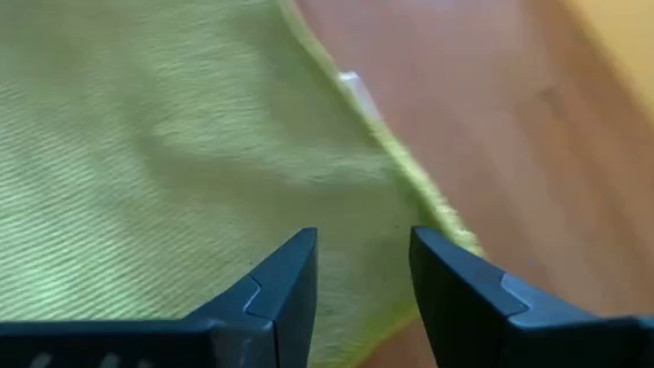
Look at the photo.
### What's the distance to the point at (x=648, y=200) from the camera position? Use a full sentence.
The distance from the camera to the point at (x=648, y=200) is 12.3 cm.

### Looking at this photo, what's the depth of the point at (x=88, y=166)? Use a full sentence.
From the viewpoint of this photo, the point at (x=88, y=166) is 12.4 cm away.

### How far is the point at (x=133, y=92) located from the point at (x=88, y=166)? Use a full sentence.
From the point at (x=133, y=92) to the point at (x=88, y=166) it is 3.0 cm.

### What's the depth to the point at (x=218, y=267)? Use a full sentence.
The camera is separated from the point at (x=218, y=267) by 11.7 cm.

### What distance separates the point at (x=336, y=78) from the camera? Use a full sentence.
Relative to the camera, the point at (x=336, y=78) sits at a depth of 13.4 cm.

